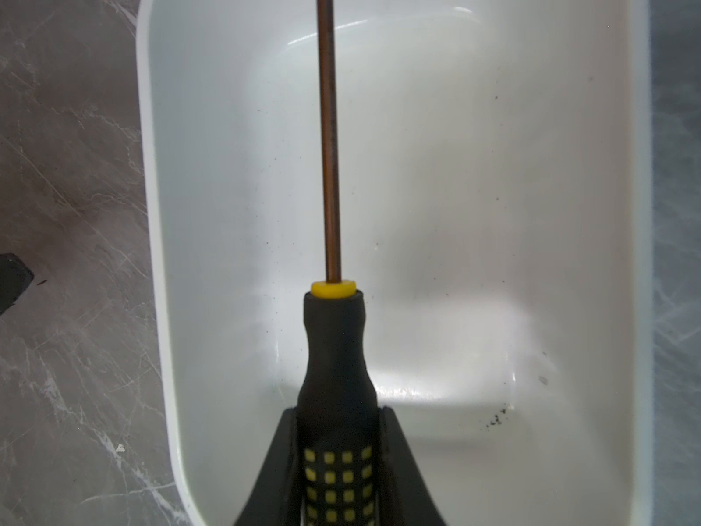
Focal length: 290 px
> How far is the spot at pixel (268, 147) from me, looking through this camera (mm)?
162 mm.
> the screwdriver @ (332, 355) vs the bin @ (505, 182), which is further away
The bin.
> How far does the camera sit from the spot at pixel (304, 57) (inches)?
6.1 in.
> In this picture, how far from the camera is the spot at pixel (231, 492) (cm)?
13.0 cm.
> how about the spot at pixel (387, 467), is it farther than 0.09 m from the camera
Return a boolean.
False
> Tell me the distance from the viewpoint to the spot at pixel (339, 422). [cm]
7.5 cm.
